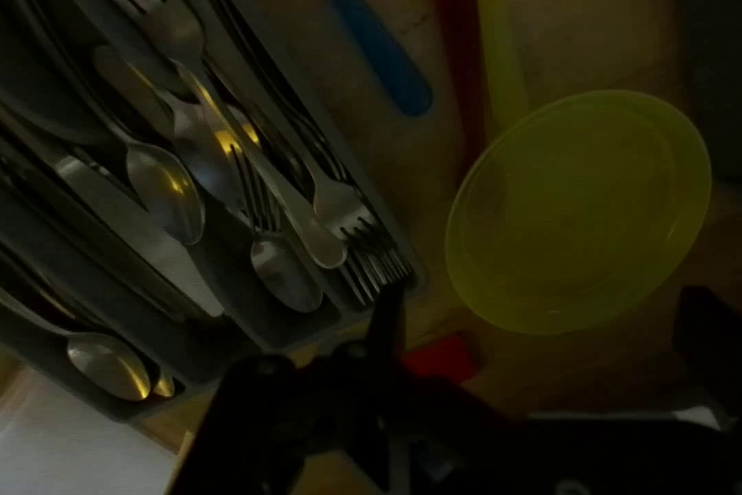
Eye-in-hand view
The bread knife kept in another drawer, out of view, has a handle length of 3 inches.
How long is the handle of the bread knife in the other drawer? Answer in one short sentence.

The bread knife's handle is 3 inches long.

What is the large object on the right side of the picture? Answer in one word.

Plate

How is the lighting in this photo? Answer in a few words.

Very dim and dark

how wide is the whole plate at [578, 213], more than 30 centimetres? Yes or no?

no

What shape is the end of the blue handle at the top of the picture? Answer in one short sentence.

The end of the blue handle is rounded.

